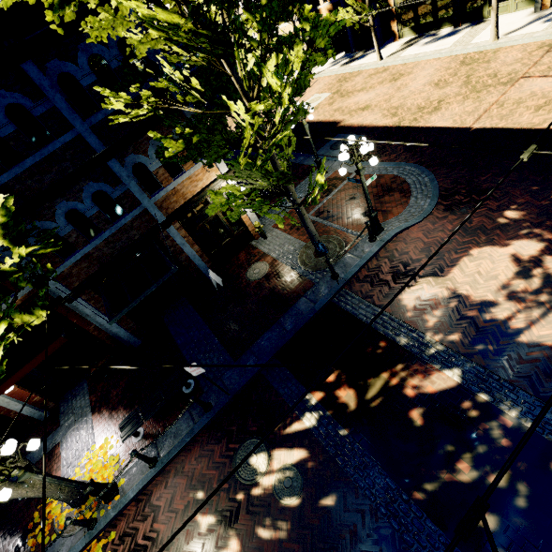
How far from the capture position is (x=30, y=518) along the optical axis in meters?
9.18

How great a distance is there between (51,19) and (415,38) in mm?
27095

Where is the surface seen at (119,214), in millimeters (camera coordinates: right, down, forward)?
(-5422, -2162, 10397)

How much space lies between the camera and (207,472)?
25.9ft

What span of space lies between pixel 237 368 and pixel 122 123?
8414 millimetres

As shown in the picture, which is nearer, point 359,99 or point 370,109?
point 370,109

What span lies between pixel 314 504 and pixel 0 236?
8373 mm

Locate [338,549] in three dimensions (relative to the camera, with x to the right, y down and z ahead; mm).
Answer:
(1202, 5204, 5853)

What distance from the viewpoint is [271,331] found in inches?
388

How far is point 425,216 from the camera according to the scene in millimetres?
10346

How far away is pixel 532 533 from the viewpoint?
495 cm

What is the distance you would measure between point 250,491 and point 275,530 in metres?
0.96

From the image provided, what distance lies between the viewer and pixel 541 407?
19.3 feet

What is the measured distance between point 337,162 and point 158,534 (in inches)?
612

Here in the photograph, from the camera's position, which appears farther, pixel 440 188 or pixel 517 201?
pixel 440 188

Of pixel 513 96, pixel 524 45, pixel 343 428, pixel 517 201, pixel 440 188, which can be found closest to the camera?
pixel 343 428

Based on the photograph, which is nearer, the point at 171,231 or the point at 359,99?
the point at 171,231

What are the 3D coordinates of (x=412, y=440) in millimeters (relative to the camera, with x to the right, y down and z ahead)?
(2906, 3485, 6431)

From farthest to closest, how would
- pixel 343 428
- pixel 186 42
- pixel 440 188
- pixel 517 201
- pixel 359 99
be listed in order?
pixel 359 99 > pixel 440 188 > pixel 517 201 > pixel 343 428 > pixel 186 42

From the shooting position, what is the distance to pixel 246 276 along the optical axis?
12203 mm

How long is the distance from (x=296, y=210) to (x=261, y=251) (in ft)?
11.7

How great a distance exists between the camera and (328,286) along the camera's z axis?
1005 centimetres

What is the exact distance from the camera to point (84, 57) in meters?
8.13
